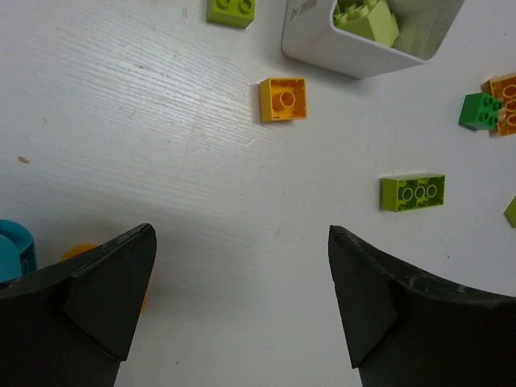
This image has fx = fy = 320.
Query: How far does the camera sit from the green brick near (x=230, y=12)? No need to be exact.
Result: 9 inches
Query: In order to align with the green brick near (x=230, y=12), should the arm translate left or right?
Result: left
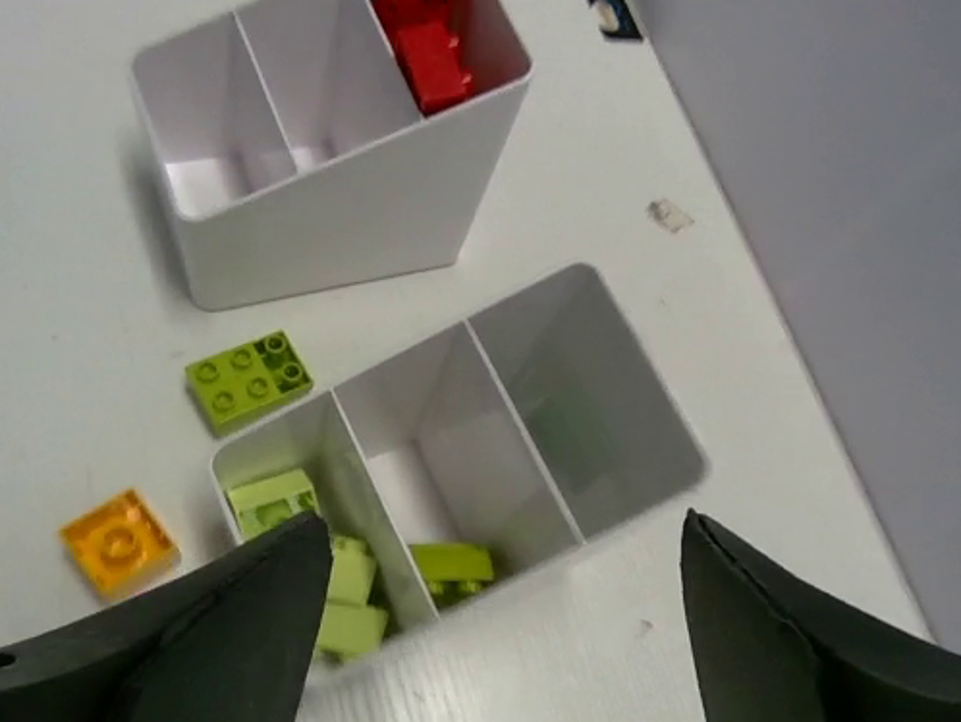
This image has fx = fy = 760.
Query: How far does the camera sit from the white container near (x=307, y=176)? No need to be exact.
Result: 12 inches
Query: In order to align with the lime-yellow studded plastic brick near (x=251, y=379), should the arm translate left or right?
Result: left
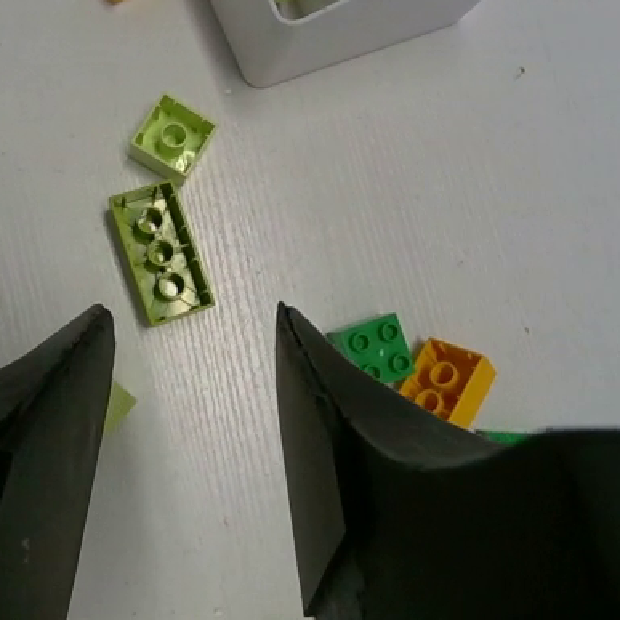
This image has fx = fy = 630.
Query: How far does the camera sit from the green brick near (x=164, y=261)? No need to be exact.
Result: 12 inches
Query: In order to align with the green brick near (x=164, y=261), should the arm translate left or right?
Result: left
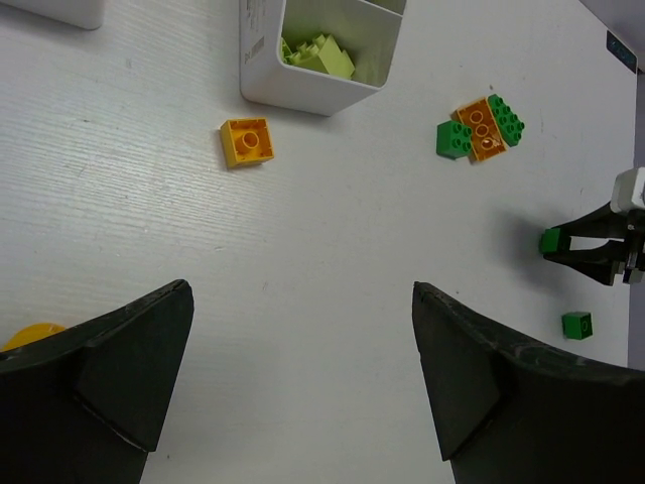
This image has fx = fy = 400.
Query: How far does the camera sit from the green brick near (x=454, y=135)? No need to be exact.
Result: 16 inches
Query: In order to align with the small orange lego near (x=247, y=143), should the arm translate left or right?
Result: left
